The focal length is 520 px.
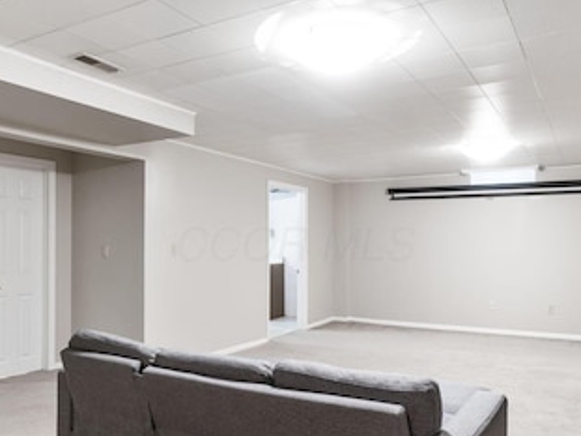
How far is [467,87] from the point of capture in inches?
139

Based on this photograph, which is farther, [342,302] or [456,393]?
[342,302]

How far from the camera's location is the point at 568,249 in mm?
6870

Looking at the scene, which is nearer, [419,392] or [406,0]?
[419,392]

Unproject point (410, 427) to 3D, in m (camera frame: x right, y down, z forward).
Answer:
(0.41, 0.72, 1.74)

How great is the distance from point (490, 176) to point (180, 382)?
6241 millimetres

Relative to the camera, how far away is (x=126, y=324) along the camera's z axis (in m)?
4.94

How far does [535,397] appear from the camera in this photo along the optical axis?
13.8 feet

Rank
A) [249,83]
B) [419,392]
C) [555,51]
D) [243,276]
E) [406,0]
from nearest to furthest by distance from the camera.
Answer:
[419,392], [406,0], [555,51], [249,83], [243,276]

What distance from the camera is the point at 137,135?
167 inches

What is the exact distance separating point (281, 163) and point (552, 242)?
149 inches

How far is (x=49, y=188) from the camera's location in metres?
5.25

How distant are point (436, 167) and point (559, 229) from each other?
1.82 meters

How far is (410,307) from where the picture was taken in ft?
25.9

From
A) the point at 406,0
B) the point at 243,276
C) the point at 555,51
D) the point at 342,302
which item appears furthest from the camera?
the point at 342,302

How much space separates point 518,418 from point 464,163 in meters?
3.81

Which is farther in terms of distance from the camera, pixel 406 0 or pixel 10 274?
pixel 10 274

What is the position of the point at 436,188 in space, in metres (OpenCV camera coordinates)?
(2.14, -0.42, 7.66)

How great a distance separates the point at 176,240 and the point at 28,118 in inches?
75.8

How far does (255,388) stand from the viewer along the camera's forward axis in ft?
6.65

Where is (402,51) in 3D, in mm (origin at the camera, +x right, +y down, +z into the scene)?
(611, -897, 2881)

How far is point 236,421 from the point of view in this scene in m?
2.03

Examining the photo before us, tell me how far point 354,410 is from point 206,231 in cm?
414
